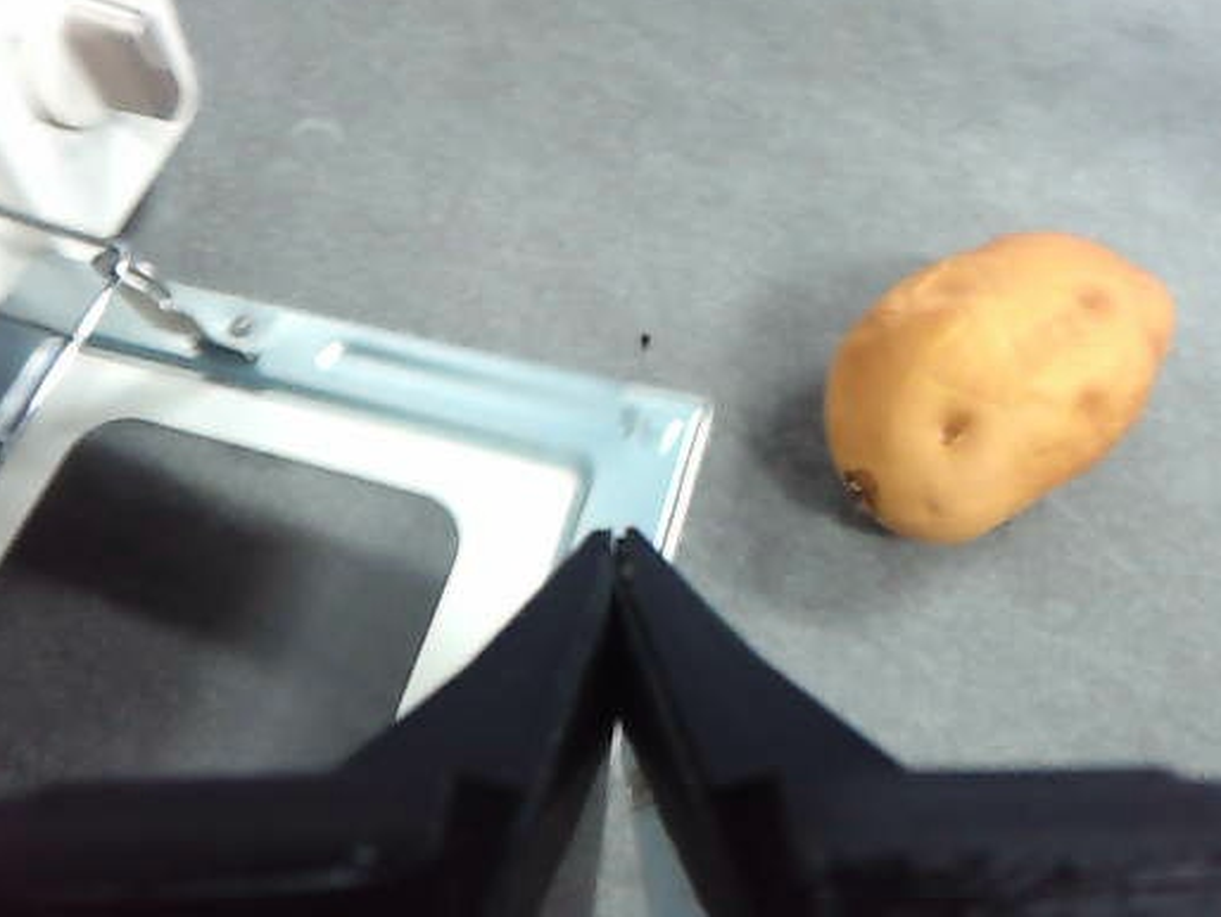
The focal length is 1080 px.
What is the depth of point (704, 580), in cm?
27.2
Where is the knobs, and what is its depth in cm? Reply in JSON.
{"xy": [110, 60], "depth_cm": 23.7}
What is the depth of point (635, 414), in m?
0.241
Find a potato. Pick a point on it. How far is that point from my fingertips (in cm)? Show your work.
Where the fingertips would meet: at (623, 607), depth ≈ 12.3 cm
Potato: at (1001, 386), depth ≈ 24.4 cm
Ahead = object depth - fingertip depth = 24.4 - 12.3 = 12.1 cm
Right of the fingertips ≈ 8.6 cm
Down from the fingertips ≈ -2.1 cm
Distance = √(ahead² + right² + down²) = √(12.1² + 8.6² + (-2.1)²) = 15.0 cm
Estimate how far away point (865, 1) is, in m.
0.383
